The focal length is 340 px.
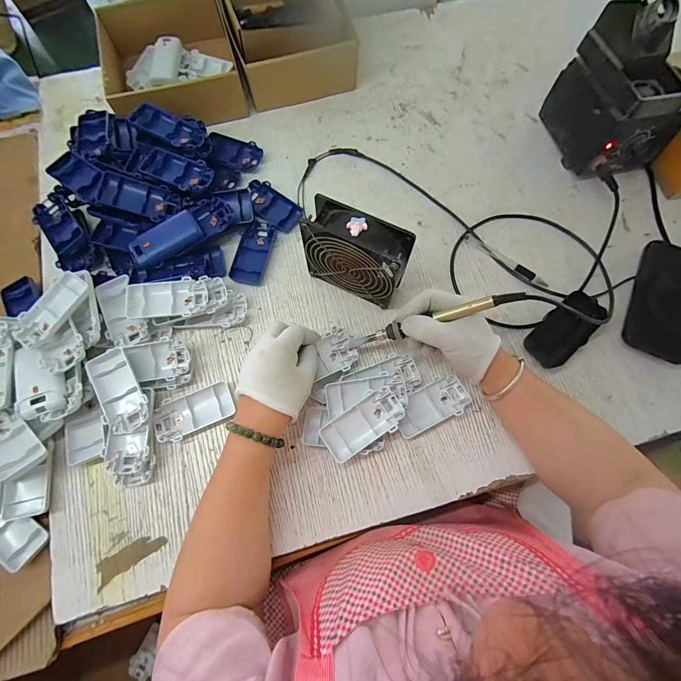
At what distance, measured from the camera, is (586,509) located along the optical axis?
0.343m

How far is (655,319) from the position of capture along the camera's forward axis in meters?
0.550

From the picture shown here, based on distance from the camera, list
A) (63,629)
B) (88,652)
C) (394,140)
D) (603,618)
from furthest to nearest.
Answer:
1. (88,652)
2. (394,140)
3. (63,629)
4. (603,618)

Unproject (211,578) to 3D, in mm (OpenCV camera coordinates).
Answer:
(-117, 216, 300)

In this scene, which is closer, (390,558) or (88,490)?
(390,558)

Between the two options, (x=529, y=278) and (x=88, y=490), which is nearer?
(x=88, y=490)

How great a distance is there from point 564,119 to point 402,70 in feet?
0.869

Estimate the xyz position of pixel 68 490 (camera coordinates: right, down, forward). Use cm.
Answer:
(-31.7, 17.6, 38.9)

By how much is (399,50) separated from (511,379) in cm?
57.6

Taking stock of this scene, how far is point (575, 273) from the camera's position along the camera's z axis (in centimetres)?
46.7

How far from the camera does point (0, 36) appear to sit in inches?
55.17

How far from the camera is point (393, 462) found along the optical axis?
1.300ft

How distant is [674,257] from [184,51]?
31.95 inches

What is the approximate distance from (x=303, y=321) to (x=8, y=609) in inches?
17.72

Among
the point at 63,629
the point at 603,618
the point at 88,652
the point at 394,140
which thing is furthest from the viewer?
the point at 88,652

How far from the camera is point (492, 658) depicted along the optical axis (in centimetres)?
22.3

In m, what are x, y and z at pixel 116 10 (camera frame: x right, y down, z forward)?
(-0.352, -0.518, 0.543)

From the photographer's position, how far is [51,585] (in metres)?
0.359

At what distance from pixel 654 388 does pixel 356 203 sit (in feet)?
1.500

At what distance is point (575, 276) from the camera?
0.465m

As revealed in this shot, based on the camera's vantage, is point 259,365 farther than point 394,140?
No

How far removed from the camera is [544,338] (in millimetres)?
424

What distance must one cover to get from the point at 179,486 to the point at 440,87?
699 mm
